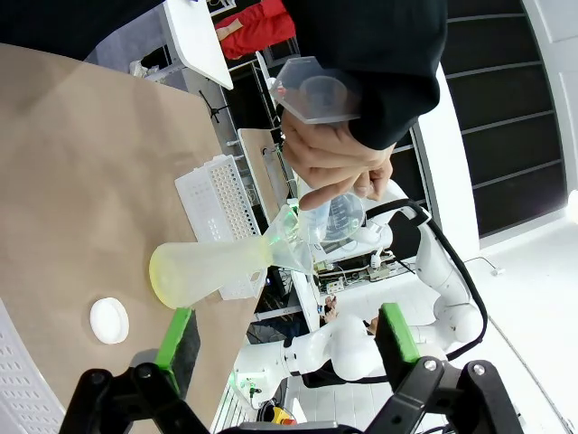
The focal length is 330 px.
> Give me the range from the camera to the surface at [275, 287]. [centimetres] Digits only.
285.2
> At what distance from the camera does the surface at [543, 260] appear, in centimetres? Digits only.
327.7
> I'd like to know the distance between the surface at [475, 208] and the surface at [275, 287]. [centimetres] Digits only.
306.8
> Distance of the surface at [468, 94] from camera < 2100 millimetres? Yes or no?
no
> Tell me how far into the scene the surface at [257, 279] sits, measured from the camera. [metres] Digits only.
0.712
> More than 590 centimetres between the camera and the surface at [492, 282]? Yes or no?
no
